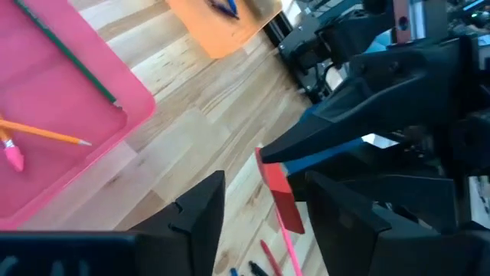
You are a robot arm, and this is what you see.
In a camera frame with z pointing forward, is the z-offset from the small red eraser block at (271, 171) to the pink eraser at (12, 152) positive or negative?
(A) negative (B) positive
(B)
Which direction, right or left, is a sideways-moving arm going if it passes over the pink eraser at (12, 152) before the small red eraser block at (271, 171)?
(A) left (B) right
(B)
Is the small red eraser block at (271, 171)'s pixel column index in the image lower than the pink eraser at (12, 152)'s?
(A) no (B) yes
(A)
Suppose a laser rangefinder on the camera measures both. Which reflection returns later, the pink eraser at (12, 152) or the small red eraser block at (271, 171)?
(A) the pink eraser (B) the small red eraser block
(A)
